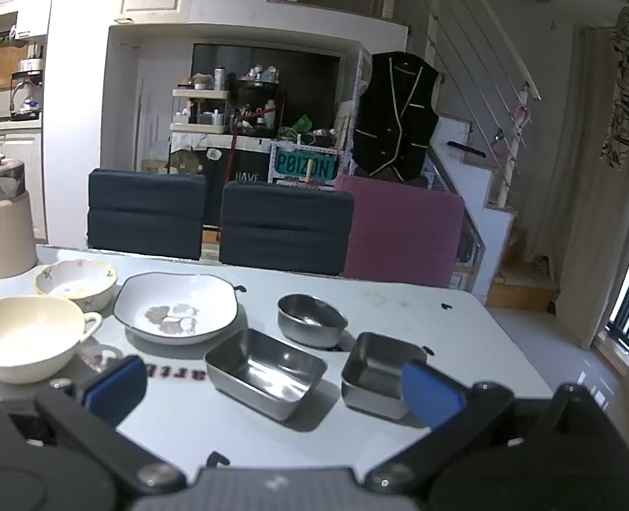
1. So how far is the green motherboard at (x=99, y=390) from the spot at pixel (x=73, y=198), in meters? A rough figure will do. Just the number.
Not in frame.
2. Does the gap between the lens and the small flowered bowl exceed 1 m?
No.
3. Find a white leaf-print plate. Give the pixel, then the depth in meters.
(x=176, y=314), 0.6 m
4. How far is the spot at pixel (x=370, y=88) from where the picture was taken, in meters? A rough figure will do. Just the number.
1.9
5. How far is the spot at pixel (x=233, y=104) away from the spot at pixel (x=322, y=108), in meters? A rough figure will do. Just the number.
0.6
